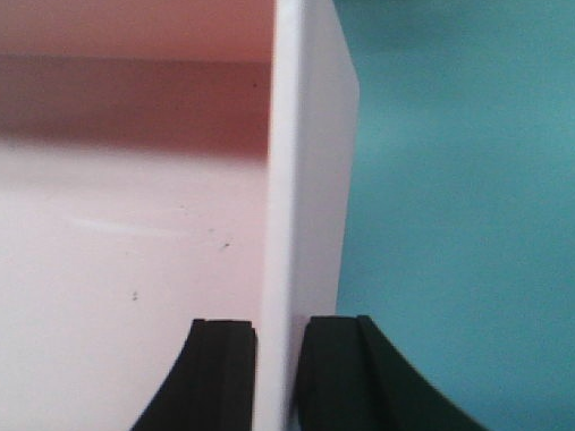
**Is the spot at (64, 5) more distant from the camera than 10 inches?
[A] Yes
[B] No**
[B] No

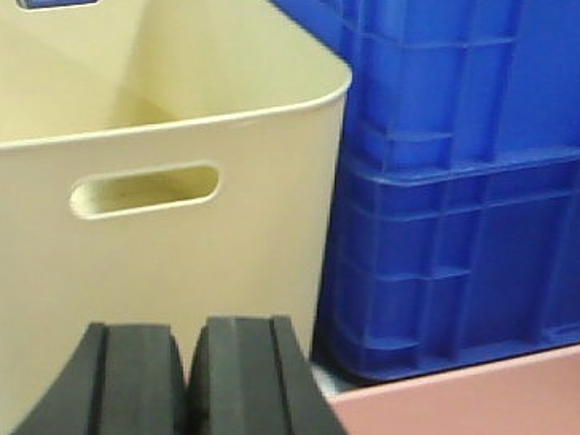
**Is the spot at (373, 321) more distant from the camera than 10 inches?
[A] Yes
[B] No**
[A] Yes

